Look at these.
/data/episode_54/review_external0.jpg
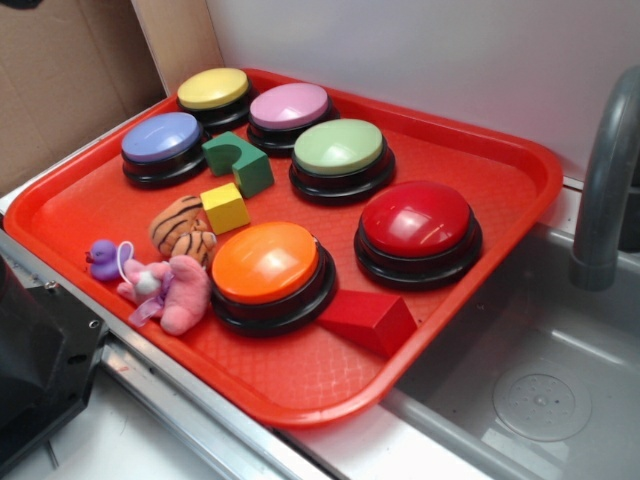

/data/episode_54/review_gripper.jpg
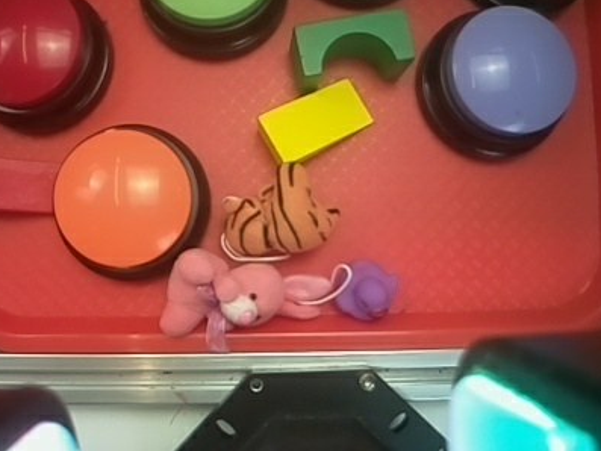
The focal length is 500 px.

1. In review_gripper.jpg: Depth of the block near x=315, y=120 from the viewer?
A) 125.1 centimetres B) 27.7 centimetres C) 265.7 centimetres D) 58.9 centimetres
B
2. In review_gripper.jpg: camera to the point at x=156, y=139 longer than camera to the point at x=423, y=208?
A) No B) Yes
A
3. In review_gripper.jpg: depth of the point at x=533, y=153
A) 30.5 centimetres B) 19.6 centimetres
A
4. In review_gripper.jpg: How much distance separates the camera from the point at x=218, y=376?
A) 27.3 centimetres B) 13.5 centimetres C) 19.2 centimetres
A
